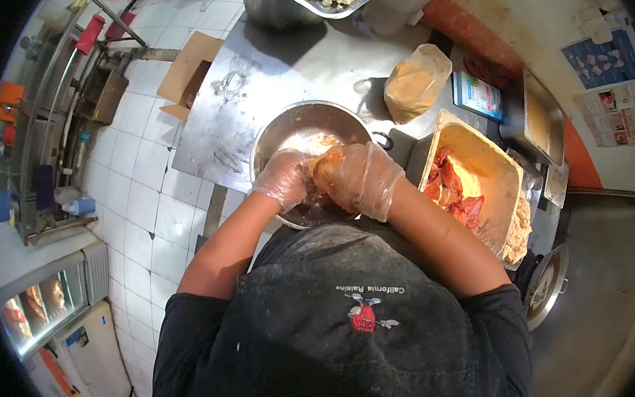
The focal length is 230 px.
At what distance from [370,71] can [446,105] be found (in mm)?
250

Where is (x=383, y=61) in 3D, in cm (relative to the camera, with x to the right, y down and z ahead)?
(17.7, -37.5, 52.6)

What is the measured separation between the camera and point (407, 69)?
0.405 m

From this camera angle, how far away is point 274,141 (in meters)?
0.456

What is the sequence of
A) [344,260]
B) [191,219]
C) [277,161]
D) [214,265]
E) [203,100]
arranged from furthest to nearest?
1. [191,219]
2. [203,100]
3. [277,161]
4. [214,265]
5. [344,260]

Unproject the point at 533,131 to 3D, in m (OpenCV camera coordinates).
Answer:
(0.763, -0.238, 0.508)

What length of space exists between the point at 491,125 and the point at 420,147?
328mm

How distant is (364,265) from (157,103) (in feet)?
5.518

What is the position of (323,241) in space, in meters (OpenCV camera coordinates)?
(0.009, 0.064, 0.342)

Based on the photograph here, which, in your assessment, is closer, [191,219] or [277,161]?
[277,161]

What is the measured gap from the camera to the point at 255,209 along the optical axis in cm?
37.2

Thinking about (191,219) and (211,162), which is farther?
(191,219)

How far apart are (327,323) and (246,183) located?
0.376 m

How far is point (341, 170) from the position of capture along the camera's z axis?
1.086 feet

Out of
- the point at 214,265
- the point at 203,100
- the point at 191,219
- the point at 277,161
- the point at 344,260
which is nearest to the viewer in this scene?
the point at 344,260

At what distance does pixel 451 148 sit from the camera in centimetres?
50.5

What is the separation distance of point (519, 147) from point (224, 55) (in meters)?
0.994

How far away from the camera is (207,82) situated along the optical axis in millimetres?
465

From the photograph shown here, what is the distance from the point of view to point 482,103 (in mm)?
522

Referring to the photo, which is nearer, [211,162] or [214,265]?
[214,265]

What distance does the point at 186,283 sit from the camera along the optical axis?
1.062 feet

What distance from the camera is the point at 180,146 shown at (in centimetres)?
47.0

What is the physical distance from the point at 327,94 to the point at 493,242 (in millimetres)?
570
